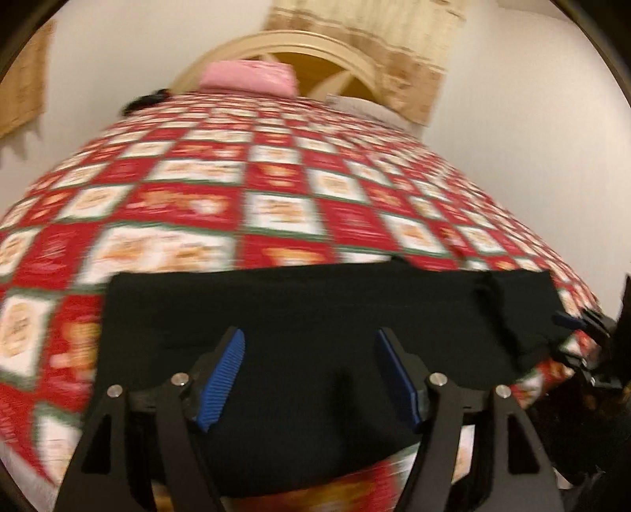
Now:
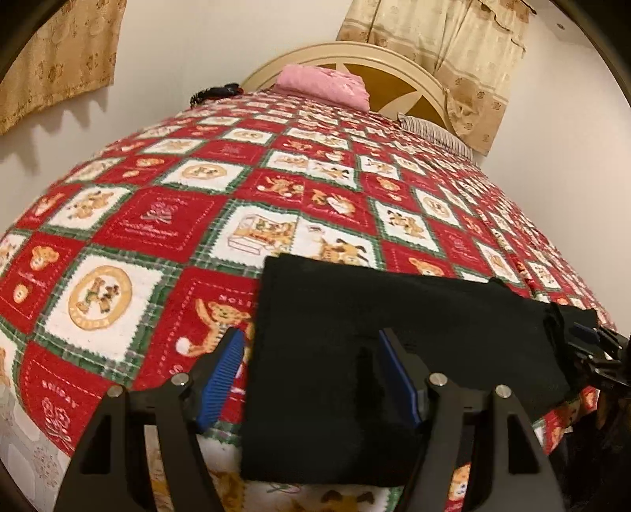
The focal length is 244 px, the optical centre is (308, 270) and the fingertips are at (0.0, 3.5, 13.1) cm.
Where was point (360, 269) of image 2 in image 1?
[182, 275]
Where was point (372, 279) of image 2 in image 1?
[189, 283]
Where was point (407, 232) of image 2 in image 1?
[280, 220]
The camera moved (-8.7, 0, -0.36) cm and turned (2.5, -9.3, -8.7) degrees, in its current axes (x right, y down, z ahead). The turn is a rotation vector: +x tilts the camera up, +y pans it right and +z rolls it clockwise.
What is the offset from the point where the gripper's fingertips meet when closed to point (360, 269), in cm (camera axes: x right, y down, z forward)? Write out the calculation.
In image 1: (182, 275)
Lens distortion: small
Without the rotation = (182, 275) rotated by (-2.5, 9.3, 8.7) degrees = (228, 270)
Disparity in x = 228 − 360 = -132 px
Pixels from centre = 228 − 308 = -80 px
Depth = (focal length × move right − pixels from centre × move ahead) / disparity = (244 × (-8.7) − (-80) × (-0.36)) / (-132) = (-2122.8 − 28.8) / (-132) = -2151.6 / (-132) = 16.3 cm
Right of the camera = (x − centre x) × depth / focal length = (360 − 308) × 16.3 / 244 = 3.5 cm
Down from the camera = (y − centre y) × depth / focal length = (269 − 270) × 16.3 / 244 = -0.1 cm
From the fingertips = (right, down, depth) − fingertips = (3.5, -0.1, 16.3) − (0.0, 3.5, 13.1) = (3.5, -3.6, 3.2) cm
Would the fingertips close on that exact spot? no
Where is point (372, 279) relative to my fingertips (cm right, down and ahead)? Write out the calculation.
In image 1: (189, 283)
Lens distortion: small
Without the rotation = (189, 283) rotated by (-2.5, 9.3, 8.7) degrees = (233, 278)
Disparity in x = 233 − 372 = -139 px
Pixels from centre = 233 − 308 = -75 px
Depth = (focal length × move right − pixels from centre × move ahead) / disparity = (244 × (-8.7) − (-75) × (-0.36)) / (-139) = (-2122.8 − 27) / (-139) = -2149.8 / (-139) = 15.5 cm
Right of the camera = (x − centre x) × depth / focal length = (372 − 308) × 15.5 / 244 = 4.1 cm
Down from the camera = (y − centre y) × depth / focal length = (279 − 270) × 15.5 / 244 = 0.6 cm
From the fingertips = (right, down, depth) − fingertips = (4.1, 0.6, 15.5) − (0.0, 3.5, 13.1) = (4.1, -2.9, 2.4) cm
Would the fingertips close on that exact spot? no
